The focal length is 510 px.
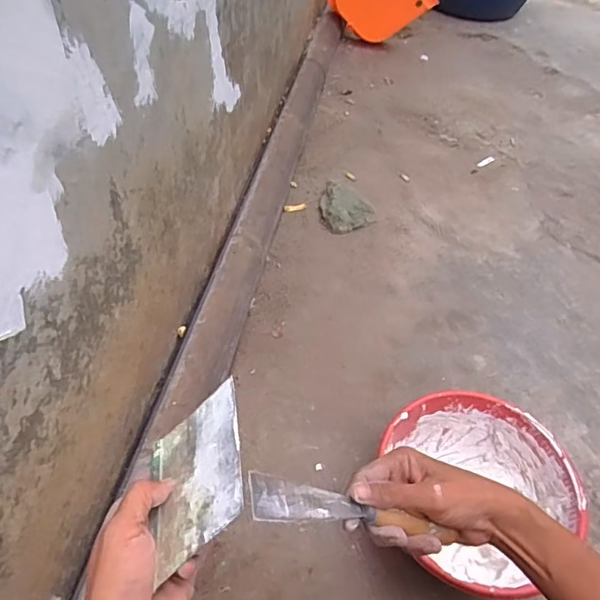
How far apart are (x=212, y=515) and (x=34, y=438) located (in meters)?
0.229

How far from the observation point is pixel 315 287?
975mm

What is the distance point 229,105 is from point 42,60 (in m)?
0.505

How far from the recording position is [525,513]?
37.9cm

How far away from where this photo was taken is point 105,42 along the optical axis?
0.430m

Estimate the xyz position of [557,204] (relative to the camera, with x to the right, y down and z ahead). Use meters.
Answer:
(0.606, -0.226, 1.194)

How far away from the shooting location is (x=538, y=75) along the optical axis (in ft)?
5.446

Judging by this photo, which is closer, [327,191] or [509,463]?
[509,463]

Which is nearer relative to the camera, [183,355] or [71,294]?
[71,294]

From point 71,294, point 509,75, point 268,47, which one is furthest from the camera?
point 509,75

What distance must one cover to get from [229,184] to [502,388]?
0.600m

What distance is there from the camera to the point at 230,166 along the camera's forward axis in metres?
0.913

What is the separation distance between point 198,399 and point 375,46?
1469mm

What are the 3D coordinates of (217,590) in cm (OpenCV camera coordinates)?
(-10.4, 36.5, 63.4)

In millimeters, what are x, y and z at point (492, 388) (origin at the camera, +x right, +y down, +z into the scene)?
(324, 150, 852)

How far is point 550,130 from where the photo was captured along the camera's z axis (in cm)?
145.2

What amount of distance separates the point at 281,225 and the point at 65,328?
68.1 centimetres

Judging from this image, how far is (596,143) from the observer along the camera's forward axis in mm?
1413

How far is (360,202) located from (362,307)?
0.854 ft

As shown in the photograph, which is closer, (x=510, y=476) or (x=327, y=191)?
(x=510, y=476)

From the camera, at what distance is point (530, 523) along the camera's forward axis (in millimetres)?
376

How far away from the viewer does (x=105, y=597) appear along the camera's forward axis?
10.92 inches

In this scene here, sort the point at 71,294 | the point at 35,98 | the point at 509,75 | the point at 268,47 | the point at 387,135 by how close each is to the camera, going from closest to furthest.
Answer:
1. the point at 35,98
2. the point at 71,294
3. the point at 268,47
4. the point at 387,135
5. the point at 509,75
